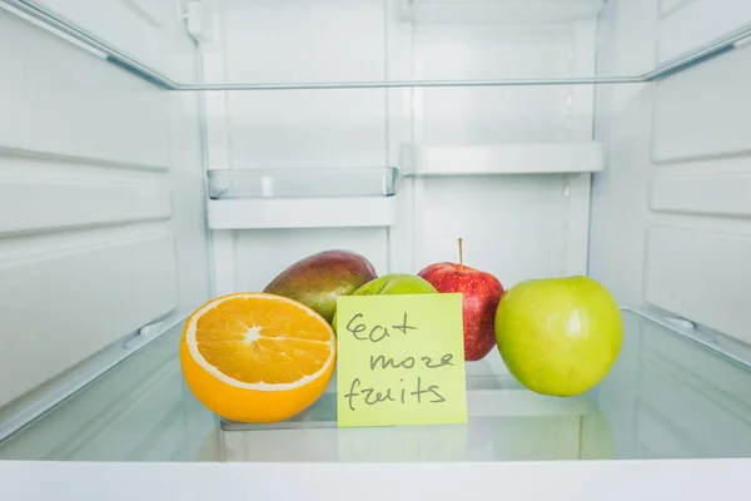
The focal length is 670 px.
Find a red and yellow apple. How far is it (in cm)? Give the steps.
Position in the image: (472, 302)
Edge pixels: (451, 263), (492, 348)
Span in the image = sqrt((492 - 451)**2 + (348 - 263)**2) = 94 px
Actual span ~ 6.8 cm
Depth = focal length * actual span / span in the image = 670 * 6.8 / 94 = 48.5 cm
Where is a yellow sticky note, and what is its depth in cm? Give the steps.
Position in the image: (401, 360)
Edge pixels: (394, 296), (406, 423)
Span in the image = sqrt((406 - 394)**2 + (423 - 296)**2) = 128 px
Actual span ~ 7.6 cm
Depth = focal length * actual span / span in the image = 670 * 7.6 / 128 = 39.8 cm
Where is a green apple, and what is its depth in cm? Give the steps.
Position in the image: (558, 333)
Edge pixels: (496, 328), (622, 340)
Span in the image = sqrt((622 - 496)**2 + (340 - 328)**2) = 127 px
Actual span ~ 7.8 cm
Depth = focal length * actual span / span in the image = 670 * 7.8 / 127 = 41.1 cm
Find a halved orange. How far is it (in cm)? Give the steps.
Position in the image: (257, 356)
Edge pixels: (180, 352), (334, 360)
Span in the image = sqrt((334 - 180)**2 + (360 - 352)**2) = 154 px
Actual span ~ 9.0 cm
Depth = focal length * actual span / span in the image = 670 * 9.0 / 154 = 39.2 cm
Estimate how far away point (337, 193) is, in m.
0.697
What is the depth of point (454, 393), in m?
0.395
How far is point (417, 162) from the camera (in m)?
0.685
